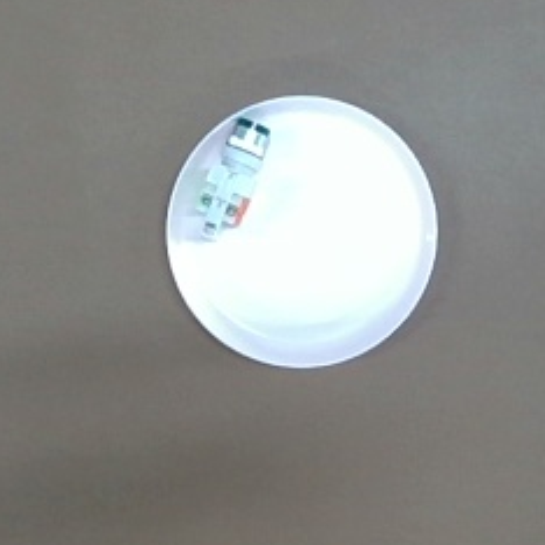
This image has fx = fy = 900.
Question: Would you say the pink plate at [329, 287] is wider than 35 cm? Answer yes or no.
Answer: No.

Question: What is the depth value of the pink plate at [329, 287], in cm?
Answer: Approximately 63.0 cm.

